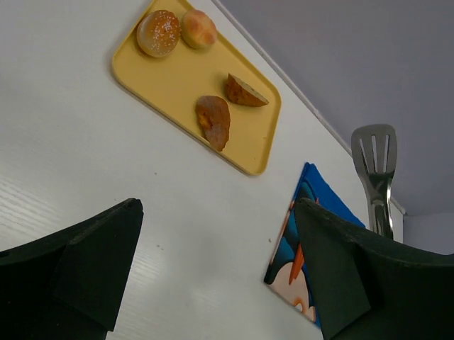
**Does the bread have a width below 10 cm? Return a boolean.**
True

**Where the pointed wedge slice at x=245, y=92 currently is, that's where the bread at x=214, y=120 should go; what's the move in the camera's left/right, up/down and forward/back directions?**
5.0 cm right, 5.6 cm up and 4.2 cm forward

